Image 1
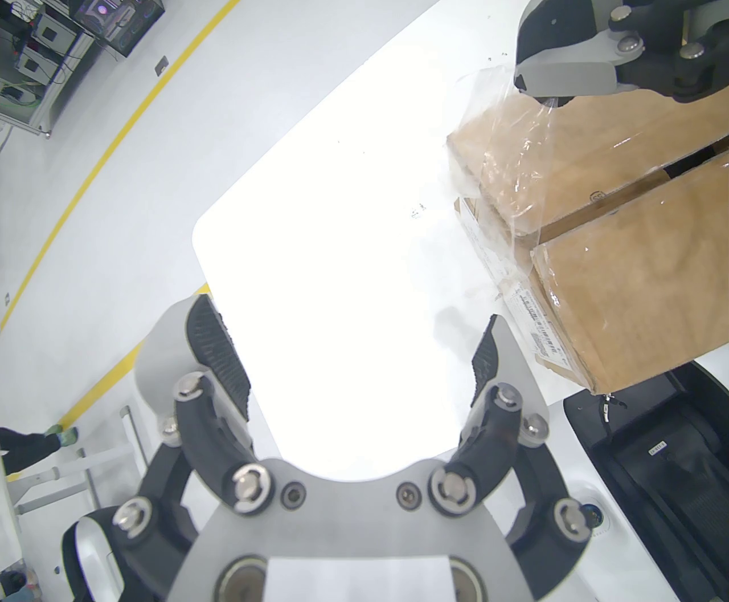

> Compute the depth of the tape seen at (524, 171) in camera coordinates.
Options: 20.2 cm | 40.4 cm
20.2 cm
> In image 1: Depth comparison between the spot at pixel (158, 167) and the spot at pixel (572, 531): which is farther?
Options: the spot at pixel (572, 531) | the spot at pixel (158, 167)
the spot at pixel (158, 167)
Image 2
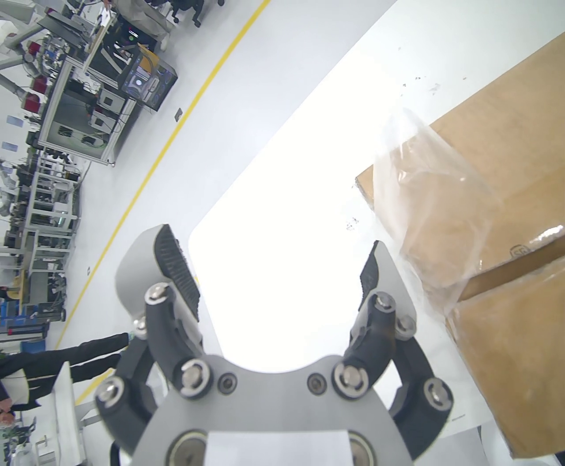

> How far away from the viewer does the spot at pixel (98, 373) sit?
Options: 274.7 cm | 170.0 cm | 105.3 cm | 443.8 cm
170.0 cm
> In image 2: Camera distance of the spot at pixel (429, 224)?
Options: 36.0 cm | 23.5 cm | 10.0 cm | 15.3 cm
15.3 cm
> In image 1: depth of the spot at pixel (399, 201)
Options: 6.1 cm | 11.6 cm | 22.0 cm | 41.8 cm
41.8 cm
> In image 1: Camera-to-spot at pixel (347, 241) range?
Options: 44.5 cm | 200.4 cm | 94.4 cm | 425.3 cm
44.5 cm
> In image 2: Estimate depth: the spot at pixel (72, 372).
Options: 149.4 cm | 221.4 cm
149.4 cm
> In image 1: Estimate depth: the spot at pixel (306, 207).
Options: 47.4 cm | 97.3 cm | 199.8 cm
47.4 cm
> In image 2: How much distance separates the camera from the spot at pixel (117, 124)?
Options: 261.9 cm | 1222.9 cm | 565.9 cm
261.9 cm
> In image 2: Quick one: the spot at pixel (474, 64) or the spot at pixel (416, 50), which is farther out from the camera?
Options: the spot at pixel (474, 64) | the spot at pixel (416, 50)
the spot at pixel (416, 50)
